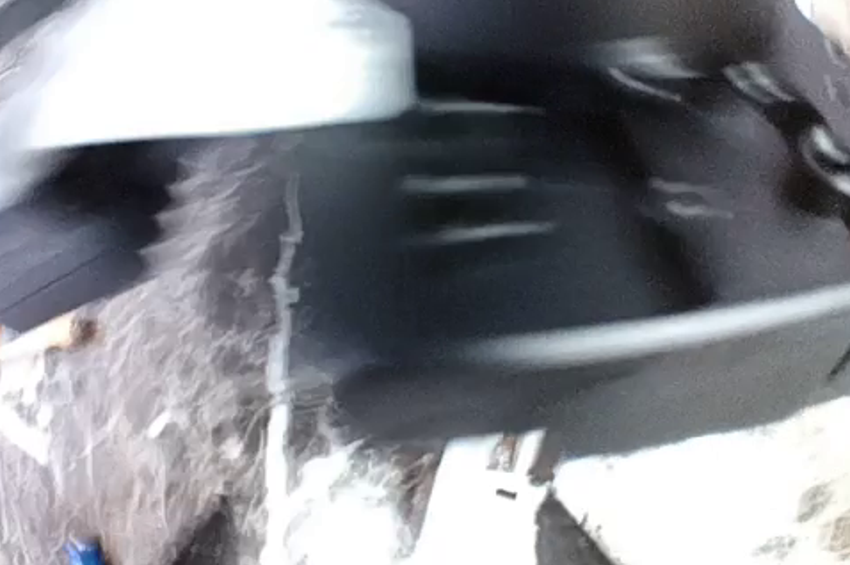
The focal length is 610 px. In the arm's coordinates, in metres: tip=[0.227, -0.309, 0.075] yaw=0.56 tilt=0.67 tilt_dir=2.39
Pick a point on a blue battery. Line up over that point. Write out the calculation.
Blue battery: pixel (88, 560)
Spot straight below the gripper: (438, 447)
Error right in the image ≈ -0.121 m
Error up in the image ≈ -0.050 m
Image right, in the arm's axes = (cos(yaw), sin(yaw)) = (cos(0.56), sin(0.56)) = (0.847, 0.531)
Image up, in the arm's axes = (-sin(yaw), cos(yaw)) = (-0.531, 0.847)
Move = error right · image right + error up · image up = -0.121 · (0.847, 0.531) + (-0.050) · (-0.531, 0.847) = (-0.076, -0.107) m
Goal = tip + move = (0.227, -0.309) + (-0.076, -0.107) = (0.151, -0.416) m
Distance to move = √((-0.076)² + (-0.107)²) = 0.131 m
Already lined up (within 0.02 m)? 0.131 ≥ 0.02, so no
